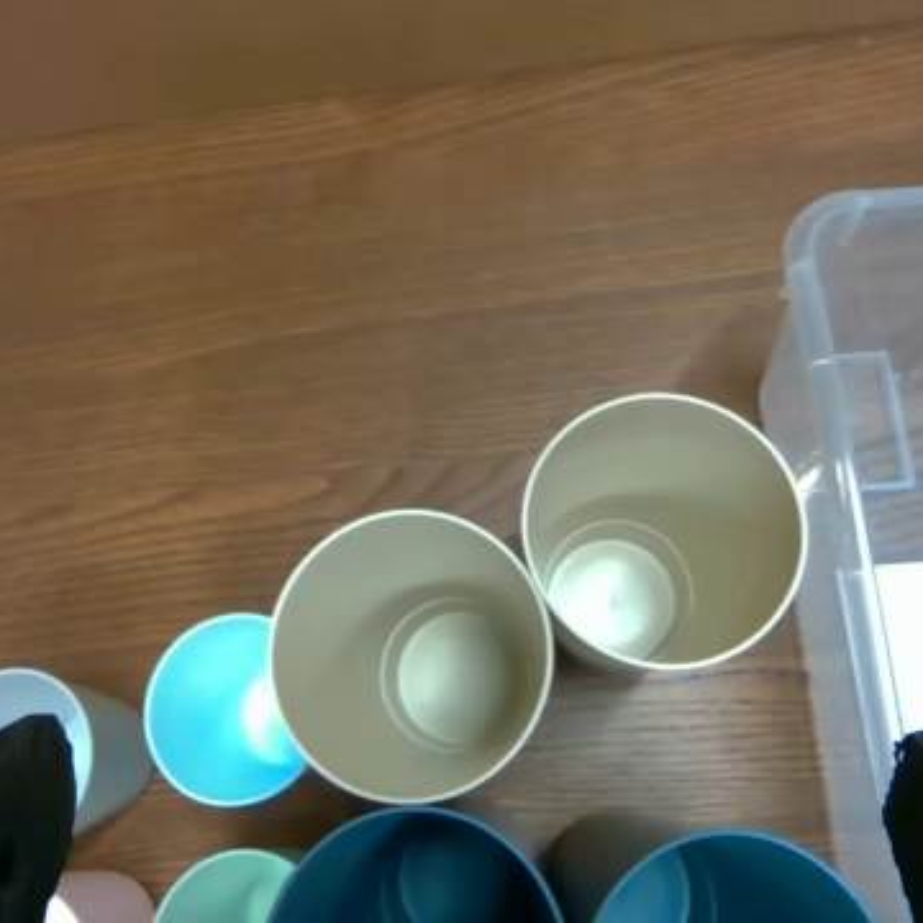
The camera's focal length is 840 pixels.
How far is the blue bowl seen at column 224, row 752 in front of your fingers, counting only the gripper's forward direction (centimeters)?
Still 20.3 centimetres.
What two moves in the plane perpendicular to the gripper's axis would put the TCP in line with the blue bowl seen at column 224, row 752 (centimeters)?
It's 11.7 centimetres to the left and 20.4 centimetres down.
